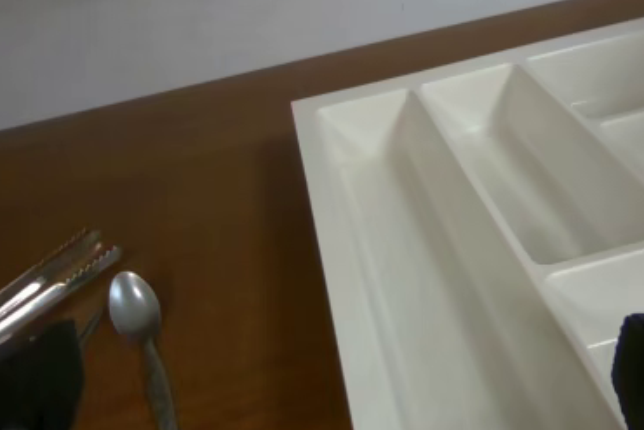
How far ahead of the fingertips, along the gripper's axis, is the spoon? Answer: ~0.178m.
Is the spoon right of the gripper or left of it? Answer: Left.
